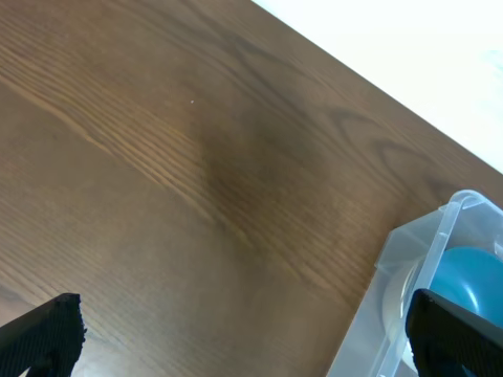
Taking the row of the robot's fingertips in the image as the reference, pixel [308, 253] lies above it.
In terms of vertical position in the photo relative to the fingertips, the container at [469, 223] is further up.
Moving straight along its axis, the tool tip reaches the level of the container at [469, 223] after 279 mm.
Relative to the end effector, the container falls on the right.
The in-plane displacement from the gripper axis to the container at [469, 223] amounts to 282 mm to the right and 146 mm down.
